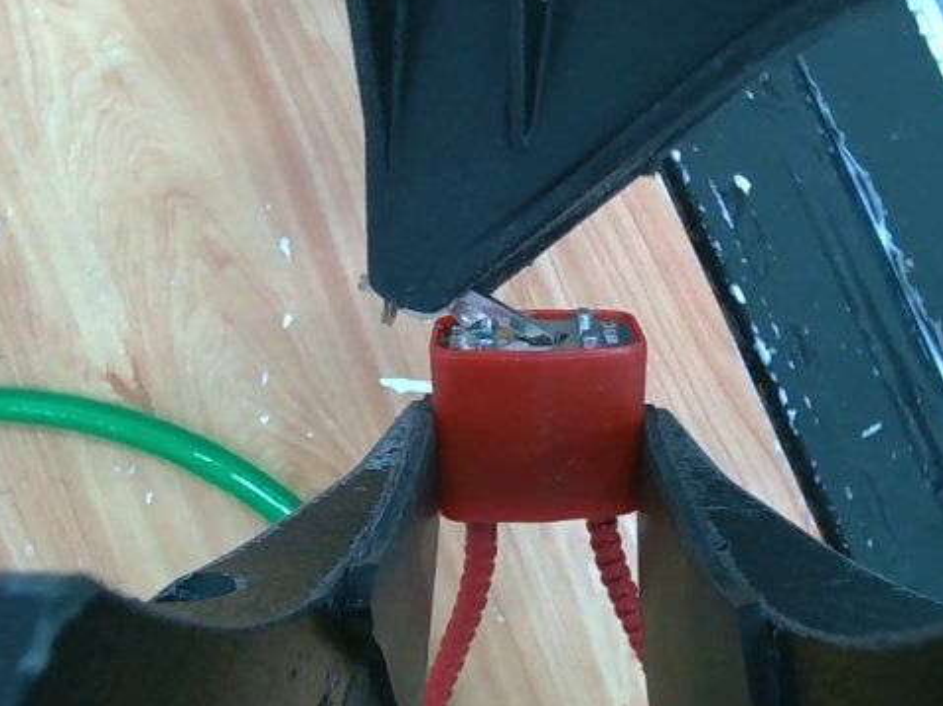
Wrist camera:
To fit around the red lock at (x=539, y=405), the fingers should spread 1.3 in.
